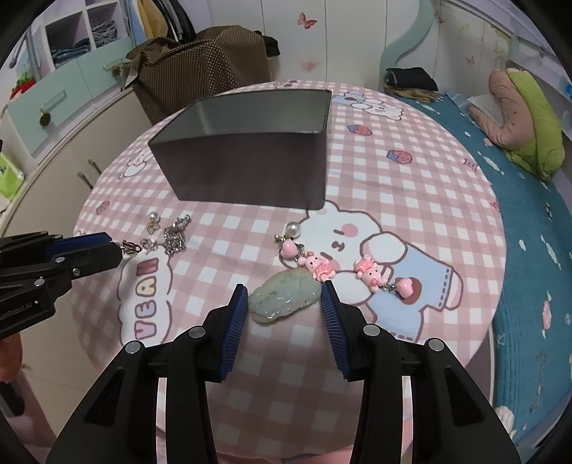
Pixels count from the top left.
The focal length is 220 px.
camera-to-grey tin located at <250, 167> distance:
151 mm
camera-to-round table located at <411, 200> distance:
169 mm
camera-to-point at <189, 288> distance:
145 mm
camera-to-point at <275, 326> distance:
125 mm
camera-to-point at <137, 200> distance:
214 mm
